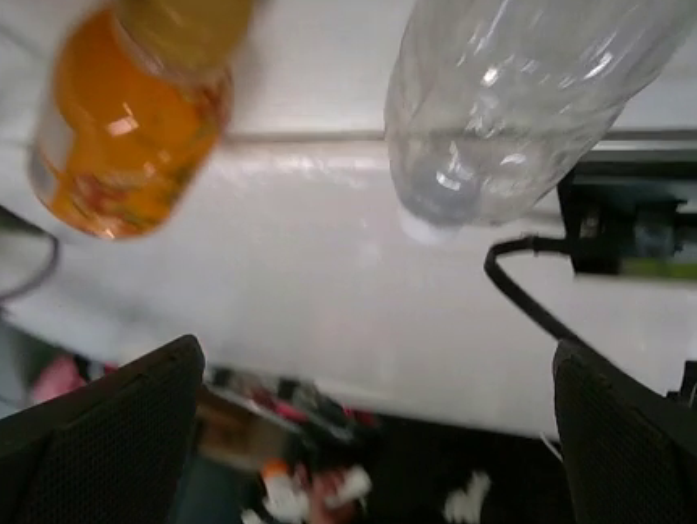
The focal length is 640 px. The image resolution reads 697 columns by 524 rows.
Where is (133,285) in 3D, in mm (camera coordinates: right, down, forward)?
(-203, 23, 620)

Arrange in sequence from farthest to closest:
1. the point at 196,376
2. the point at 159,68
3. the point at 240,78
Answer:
the point at 240,78 > the point at 159,68 > the point at 196,376

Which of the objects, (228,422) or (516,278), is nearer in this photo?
(516,278)

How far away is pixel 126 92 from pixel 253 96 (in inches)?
2.95

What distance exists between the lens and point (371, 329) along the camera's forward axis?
21.84 inches

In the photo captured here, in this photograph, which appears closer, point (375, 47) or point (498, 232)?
point (375, 47)

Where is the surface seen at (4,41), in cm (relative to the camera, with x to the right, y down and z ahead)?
(-15.3, -9.9, 29.8)

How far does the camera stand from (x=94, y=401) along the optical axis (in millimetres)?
104

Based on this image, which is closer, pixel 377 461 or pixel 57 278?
pixel 57 278

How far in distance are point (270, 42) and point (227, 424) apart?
81.6cm

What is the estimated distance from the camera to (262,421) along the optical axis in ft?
3.140

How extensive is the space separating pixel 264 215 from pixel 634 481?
32.3cm

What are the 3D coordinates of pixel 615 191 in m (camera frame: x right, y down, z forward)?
(0.115, -0.030, 0.266)

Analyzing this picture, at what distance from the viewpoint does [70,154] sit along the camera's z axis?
237 millimetres

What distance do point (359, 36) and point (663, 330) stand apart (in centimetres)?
28.9

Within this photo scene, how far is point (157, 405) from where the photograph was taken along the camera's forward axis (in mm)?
124

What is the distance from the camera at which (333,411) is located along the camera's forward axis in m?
0.885

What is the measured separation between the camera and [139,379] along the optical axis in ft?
0.384

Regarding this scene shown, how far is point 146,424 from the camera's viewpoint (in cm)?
11.9

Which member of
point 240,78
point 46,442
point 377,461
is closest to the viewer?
point 46,442

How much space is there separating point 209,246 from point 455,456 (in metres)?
0.556

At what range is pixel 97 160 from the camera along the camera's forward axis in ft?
0.769

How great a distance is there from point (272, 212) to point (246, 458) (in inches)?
25.97
